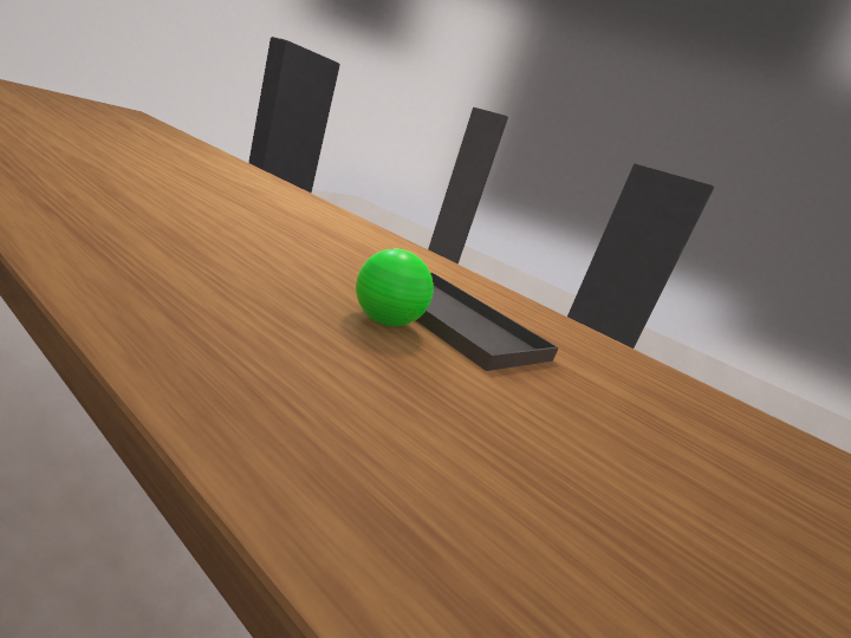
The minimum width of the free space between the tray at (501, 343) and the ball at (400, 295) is 0.010m.
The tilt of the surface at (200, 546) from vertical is 0°.
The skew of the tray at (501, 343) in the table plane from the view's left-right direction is 49°.
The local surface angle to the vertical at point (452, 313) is 90°.
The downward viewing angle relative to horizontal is 19°.
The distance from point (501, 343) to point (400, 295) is 0.130m.
